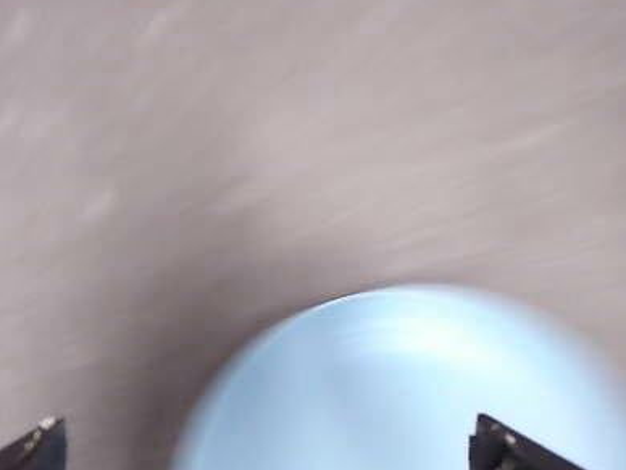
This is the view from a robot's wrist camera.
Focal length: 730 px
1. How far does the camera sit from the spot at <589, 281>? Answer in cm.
About 40.3 cm
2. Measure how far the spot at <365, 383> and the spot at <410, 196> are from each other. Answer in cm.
About 12.4 cm
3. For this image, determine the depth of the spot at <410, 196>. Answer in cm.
About 42.7 cm
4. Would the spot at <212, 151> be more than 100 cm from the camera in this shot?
No
